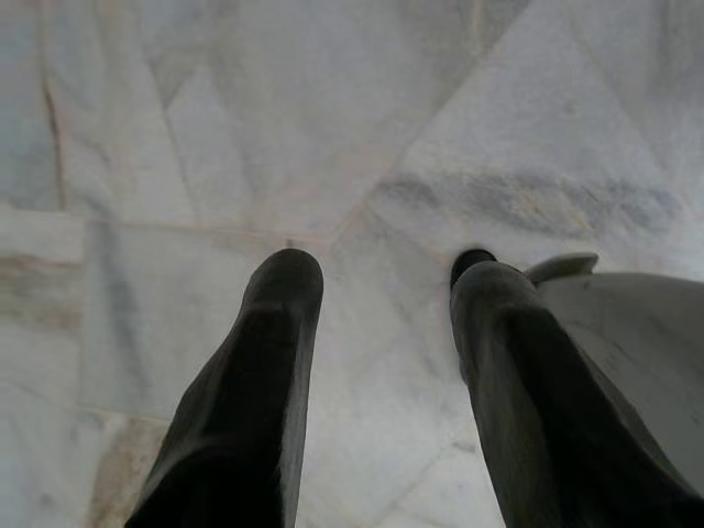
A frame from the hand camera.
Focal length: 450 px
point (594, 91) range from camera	59.1 cm
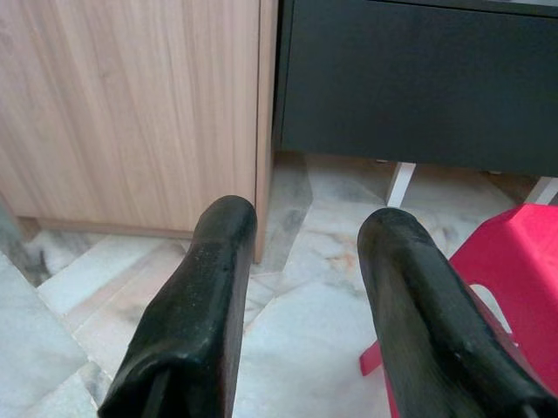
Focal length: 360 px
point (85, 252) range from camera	83.3 cm
